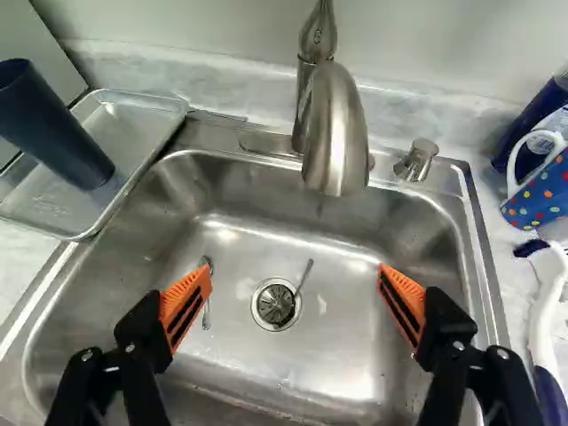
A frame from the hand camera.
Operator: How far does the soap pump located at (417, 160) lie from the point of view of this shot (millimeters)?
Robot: The camera is 350 mm from the soap pump located at (417, 160).
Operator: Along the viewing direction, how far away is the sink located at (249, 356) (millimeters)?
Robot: Maybe 427 mm.
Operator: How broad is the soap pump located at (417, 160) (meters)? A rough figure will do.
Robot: I'd say 0.04 m.
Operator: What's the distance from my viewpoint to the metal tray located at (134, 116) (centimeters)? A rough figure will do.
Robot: I'd estimate 45 cm.
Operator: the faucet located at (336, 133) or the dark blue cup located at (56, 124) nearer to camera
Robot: The faucet is nearer the lens.
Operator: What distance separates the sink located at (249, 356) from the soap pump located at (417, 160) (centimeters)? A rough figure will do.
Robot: Somewhere around 48 cm.
